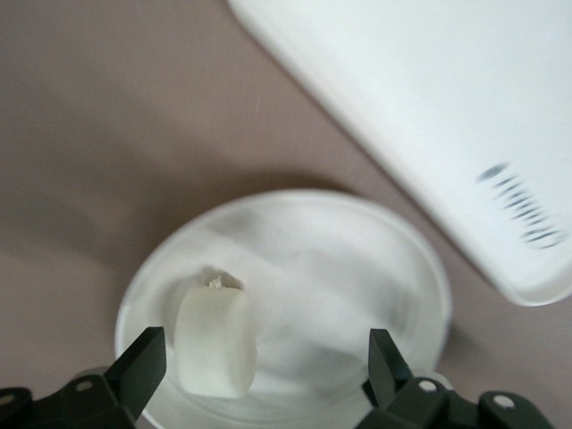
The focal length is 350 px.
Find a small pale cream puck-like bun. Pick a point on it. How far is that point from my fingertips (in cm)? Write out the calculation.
Where the fingertips would meet: at (267, 349), depth: about 16.4 cm
Small pale cream puck-like bun: at (214, 345), depth: about 17.4 cm
Forward = object depth - fingertip depth = 17.4 - 16.4 = 1.0 cm
Right of the fingertips: about -2.7 cm
Down from the fingertips: about 0.2 cm
Straight-line distance = sqrt(forward^2 + right^2 + down^2) = sqrt(1.0^2 + (-2.7)^2 + 0.2^2) = 2.9 cm
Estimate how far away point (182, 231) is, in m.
0.179
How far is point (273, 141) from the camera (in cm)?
18.5
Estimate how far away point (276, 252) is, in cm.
20.1
